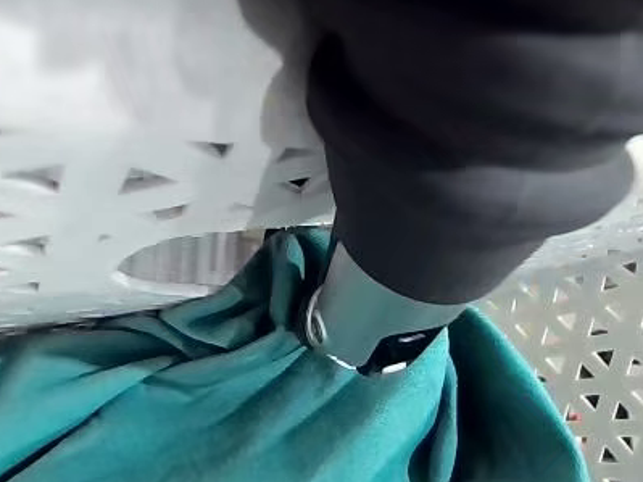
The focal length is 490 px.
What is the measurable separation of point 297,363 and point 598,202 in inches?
2.65

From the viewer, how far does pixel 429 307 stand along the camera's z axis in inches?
3.26

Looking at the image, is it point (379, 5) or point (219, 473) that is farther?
point (219, 473)

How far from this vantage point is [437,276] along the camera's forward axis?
0.250ft

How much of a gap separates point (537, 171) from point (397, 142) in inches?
0.74

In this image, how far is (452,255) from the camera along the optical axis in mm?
72

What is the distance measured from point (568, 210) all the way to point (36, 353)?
0.391ft

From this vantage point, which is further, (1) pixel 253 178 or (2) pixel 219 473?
(2) pixel 219 473

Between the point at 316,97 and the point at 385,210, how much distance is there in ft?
0.06

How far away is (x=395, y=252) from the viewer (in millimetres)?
74

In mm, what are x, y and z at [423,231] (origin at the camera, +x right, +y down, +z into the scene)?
(14, -1, 69)

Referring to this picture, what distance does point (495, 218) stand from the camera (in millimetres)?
65

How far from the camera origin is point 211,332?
0.12 metres

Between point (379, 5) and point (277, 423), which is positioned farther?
point (277, 423)

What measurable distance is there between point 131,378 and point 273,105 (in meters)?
0.08

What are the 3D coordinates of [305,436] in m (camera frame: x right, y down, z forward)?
(-0.003, 0.040, 0.102)

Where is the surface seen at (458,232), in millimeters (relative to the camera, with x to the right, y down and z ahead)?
(19, -1, 68)

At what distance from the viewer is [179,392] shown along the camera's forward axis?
109 mm

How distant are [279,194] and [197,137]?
0.02 m

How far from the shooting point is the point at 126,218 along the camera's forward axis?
76mm

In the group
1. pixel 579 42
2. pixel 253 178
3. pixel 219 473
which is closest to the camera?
pixel 579 42

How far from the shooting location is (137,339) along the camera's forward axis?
0.396ft

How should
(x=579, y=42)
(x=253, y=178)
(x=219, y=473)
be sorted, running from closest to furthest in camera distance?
(x=579, y=42) < (x=253, y=178) < (x=219, y=473)
